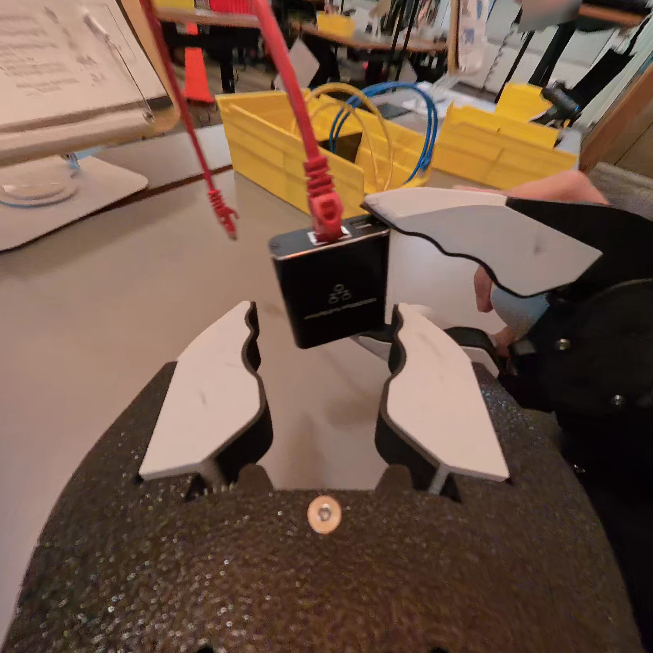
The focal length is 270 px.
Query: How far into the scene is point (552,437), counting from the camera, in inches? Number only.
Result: 10.3
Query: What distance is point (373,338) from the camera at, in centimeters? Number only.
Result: 15.3
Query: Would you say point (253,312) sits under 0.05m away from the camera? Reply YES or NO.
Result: NO
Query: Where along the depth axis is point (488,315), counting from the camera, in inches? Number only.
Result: 13.8
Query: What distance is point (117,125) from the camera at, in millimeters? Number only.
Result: 296
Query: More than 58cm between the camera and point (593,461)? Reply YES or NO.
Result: NO
